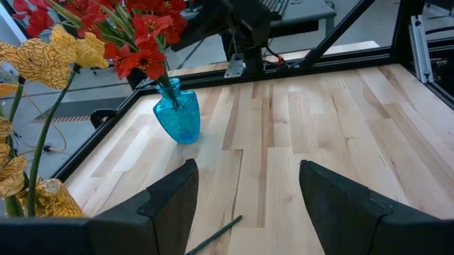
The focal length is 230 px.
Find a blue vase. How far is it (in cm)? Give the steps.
Pixel: (177, 110)
Endpoints: (176, 78), (176, 141)
Span in the image = 141 - 78 = 63 px
Real span ≈ 12.6 cm
Depth = focal length * real span / span in the image = 230 * 12.6 / 63 = 46.0 cm
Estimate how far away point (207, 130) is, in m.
0.50
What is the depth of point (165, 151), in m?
0.47
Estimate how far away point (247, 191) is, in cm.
34.9
